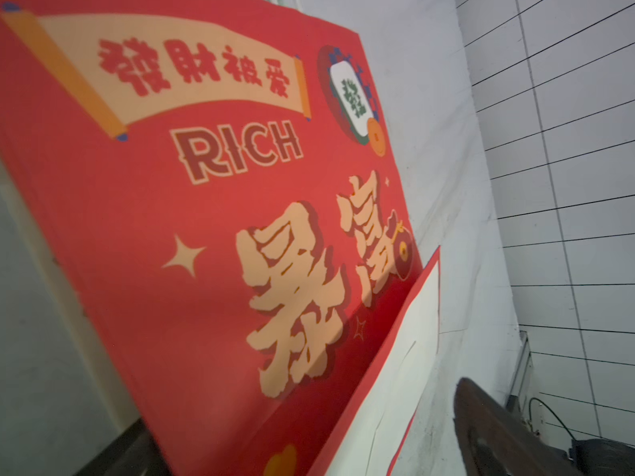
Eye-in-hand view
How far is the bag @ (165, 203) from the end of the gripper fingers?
About 7.7 cm.

